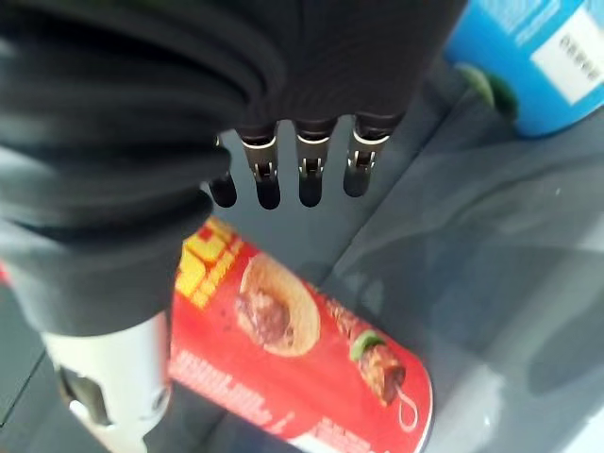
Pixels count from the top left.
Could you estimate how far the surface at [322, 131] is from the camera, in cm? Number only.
11.9
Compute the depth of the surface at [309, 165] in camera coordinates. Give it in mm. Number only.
146
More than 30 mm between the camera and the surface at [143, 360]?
yes
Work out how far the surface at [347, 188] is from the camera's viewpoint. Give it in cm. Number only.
16.3
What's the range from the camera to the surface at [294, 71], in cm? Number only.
6.4
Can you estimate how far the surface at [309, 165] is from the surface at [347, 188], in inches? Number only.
1.2
